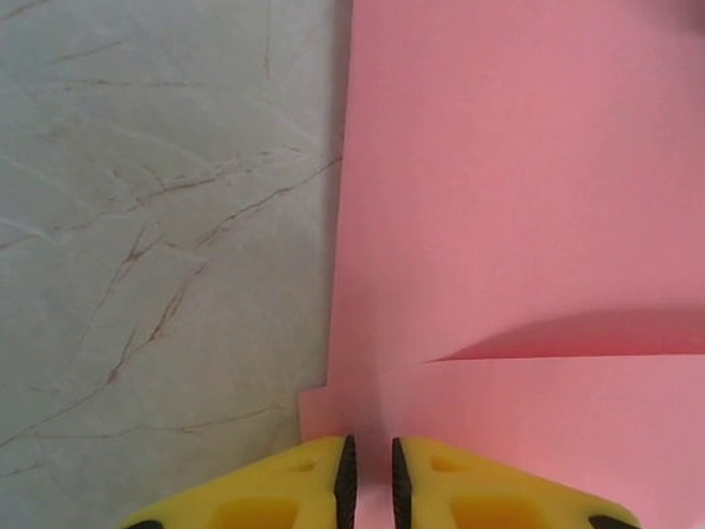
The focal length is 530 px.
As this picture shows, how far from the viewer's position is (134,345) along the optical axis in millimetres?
77

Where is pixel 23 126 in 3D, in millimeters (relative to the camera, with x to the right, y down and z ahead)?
(-41, -17, 66)

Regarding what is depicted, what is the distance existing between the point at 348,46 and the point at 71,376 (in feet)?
0.202

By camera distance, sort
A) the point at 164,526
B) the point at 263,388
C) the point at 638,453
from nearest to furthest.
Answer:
the point at 164,526
the point at 263,388
the point at 638,453

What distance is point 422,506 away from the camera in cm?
6.6

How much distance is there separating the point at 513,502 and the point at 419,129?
55mm

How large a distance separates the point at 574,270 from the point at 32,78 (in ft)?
0.292

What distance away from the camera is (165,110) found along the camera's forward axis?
7.0cm

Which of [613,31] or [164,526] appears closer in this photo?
[164,526]

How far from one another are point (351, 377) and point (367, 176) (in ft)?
0.111

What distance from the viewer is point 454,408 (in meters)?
0.097

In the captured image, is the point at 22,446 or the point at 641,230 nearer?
the point at 22,446

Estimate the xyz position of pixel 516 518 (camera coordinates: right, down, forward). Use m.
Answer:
(0.022, 0.034, 0.070)

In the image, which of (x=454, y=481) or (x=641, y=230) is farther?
(x=641, y=230)

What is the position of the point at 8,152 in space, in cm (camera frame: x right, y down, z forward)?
(-4.3, -1.4, 6.6)

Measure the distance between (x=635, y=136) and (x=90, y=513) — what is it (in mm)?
110

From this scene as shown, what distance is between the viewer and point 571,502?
0.065 metres

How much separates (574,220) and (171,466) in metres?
0.080

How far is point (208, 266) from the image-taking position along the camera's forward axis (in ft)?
0.255

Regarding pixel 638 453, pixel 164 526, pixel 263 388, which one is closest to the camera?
pixel 164 526

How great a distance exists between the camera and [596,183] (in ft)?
0.302

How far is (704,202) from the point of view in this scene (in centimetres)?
10.0

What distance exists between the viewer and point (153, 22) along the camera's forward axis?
0.067 metres
